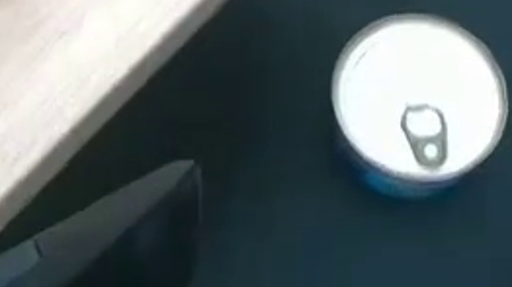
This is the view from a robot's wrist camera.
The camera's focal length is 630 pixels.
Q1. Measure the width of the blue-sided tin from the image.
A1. 0.087 meters

